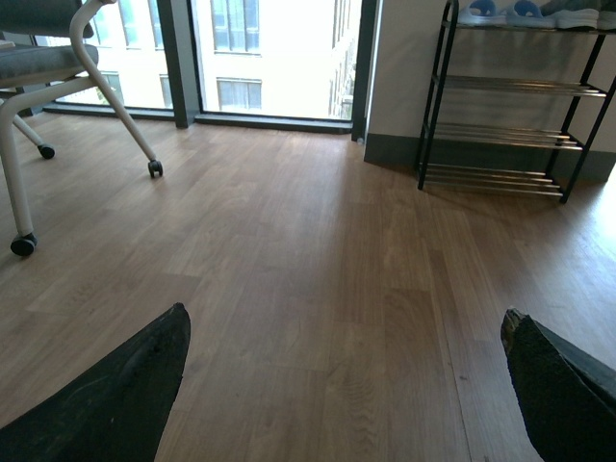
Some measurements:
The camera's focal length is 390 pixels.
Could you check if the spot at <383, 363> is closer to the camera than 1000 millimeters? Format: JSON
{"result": true}
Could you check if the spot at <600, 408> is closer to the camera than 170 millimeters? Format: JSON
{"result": true}
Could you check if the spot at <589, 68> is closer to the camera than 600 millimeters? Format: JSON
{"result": false}
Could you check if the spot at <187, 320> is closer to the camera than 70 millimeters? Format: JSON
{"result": false}
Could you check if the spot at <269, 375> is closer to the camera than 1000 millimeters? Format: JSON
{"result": true}
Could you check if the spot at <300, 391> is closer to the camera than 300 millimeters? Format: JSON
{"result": false}
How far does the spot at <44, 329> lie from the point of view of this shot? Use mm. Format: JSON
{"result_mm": 742}
